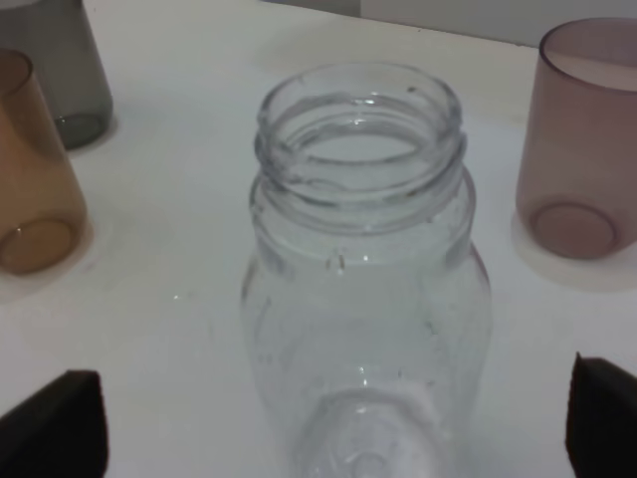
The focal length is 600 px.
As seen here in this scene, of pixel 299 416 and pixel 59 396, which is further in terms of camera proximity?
pixel 299 416

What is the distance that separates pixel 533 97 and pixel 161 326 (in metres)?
0.204

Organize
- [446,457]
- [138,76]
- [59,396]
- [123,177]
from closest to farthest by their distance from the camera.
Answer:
[59,396] < [446,457] < [123,177] < [138,76]

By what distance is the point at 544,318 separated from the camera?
27.9 centimetres

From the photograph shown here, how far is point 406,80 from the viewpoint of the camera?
45.5 centimetres

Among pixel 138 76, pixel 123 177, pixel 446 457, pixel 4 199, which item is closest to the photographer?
pixel 446 457

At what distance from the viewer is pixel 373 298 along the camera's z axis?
29.3 centimetres

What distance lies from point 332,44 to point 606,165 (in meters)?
0.302

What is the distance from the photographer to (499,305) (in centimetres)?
28.6

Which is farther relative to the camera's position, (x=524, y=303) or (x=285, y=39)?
(x=285, y=39)

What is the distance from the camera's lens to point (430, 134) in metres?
0.398

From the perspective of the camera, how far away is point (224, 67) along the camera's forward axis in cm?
48.4

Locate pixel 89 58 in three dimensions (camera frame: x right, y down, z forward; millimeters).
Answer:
(-142, -111, 374)

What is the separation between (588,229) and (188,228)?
0.206 metres

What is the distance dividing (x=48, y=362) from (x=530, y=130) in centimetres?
24.8

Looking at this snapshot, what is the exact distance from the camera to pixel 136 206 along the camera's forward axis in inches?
14.05

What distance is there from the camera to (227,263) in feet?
1.040

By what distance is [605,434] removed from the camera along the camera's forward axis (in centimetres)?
10.0

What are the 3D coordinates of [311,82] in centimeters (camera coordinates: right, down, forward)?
(-0.8, -12.0, 45.9)

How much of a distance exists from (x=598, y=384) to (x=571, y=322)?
0.619 ft

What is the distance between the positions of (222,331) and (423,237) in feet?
0.385

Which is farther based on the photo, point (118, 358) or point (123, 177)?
point (123, 177)

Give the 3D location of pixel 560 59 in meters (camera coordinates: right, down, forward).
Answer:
(0.111, -0.084, 0.284)
